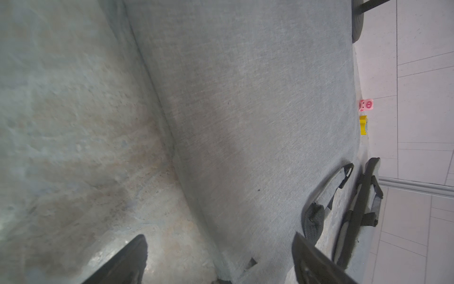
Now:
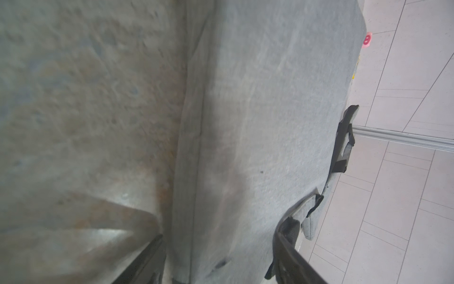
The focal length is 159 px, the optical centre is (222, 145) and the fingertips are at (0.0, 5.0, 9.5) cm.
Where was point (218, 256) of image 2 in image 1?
[245, 258]
